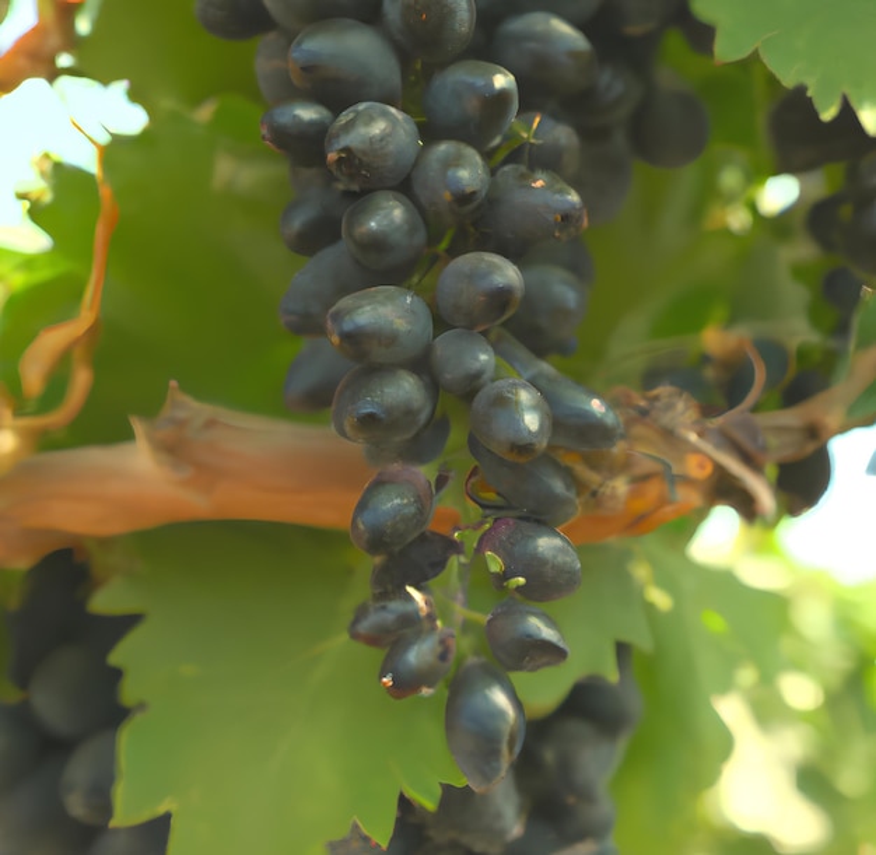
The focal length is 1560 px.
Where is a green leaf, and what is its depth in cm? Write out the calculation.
Location: (181, 269)
Opposite edges: (128, 437), (220, 101)
Apparent size = √((220 - 128)² + (437 - 101)²) = 348 px
Real size ≈ 7.5 cm
Depth = focal length × real size / apparent size = 1560 × 7.5 / 348 = 33.6 cm
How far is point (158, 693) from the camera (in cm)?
31.1
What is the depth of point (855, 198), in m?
0.321
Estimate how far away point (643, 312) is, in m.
0.373
